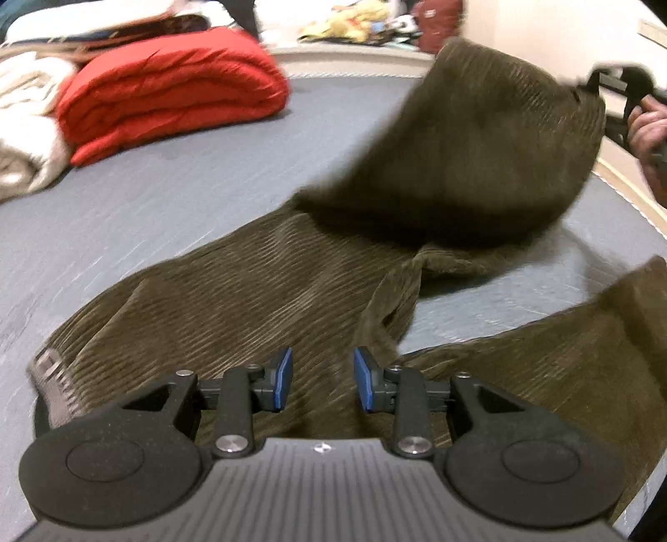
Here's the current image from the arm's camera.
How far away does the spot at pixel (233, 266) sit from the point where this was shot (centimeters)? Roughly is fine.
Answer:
31
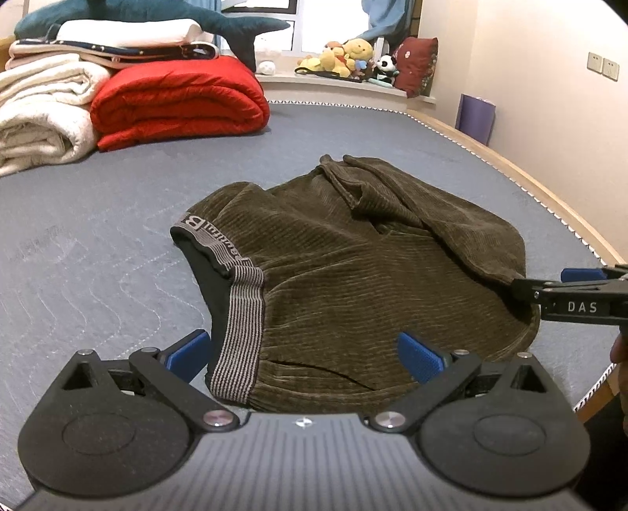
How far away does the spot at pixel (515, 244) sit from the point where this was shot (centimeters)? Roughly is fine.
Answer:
43
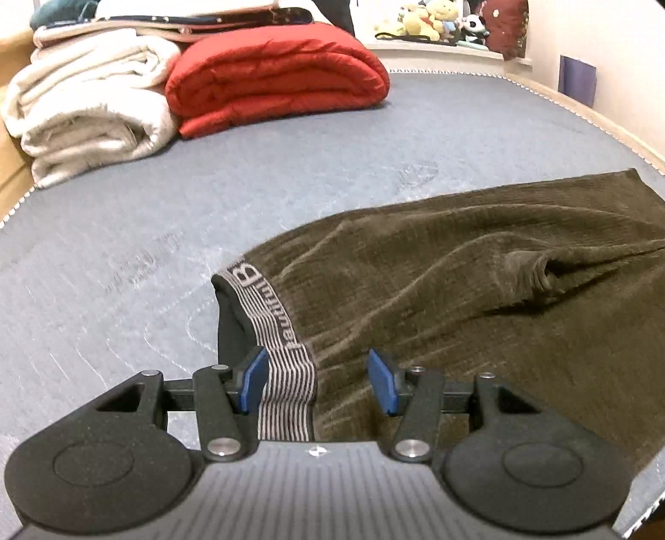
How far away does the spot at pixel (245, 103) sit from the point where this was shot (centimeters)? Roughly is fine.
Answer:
68
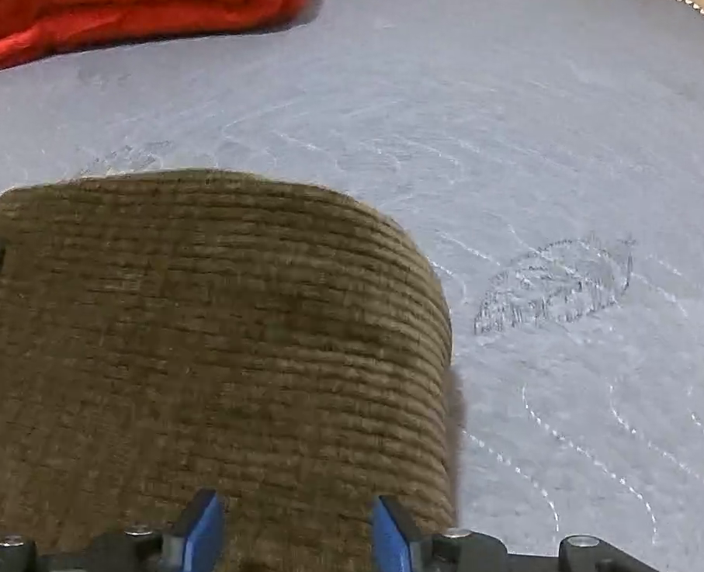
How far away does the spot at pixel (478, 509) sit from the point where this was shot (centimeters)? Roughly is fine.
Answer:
24
